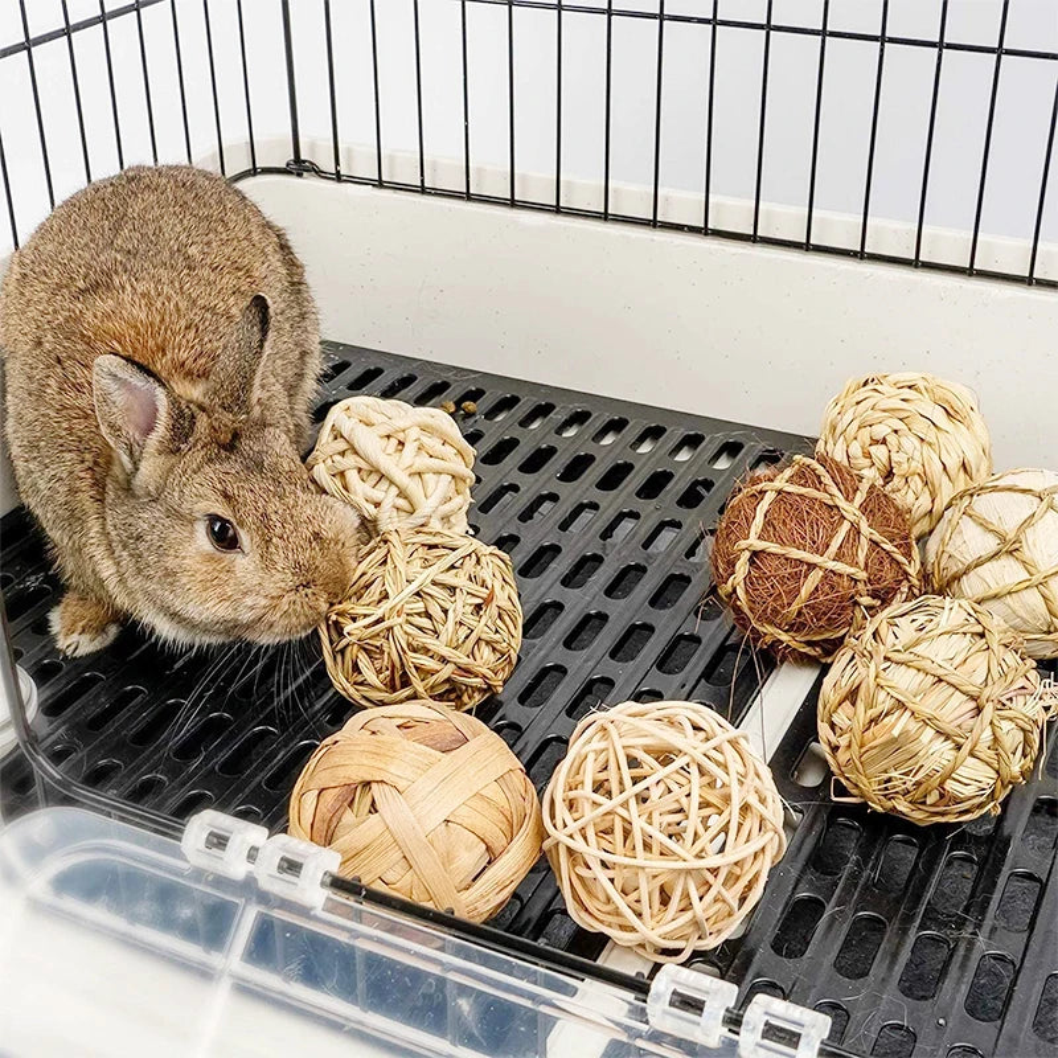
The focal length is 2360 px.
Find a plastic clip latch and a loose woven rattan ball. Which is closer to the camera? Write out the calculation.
Plastic clip latch: pixel (689, 1004), depth ≈ 58.0 cm
Loose woven rattan ball: pixel (663, 827), depth ≈ 66.5 cm
Comparison: 58.0 < 66.5
Closer: plastic clip latch
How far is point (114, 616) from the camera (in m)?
0.871
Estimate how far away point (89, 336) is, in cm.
88.5
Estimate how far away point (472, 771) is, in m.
0.687
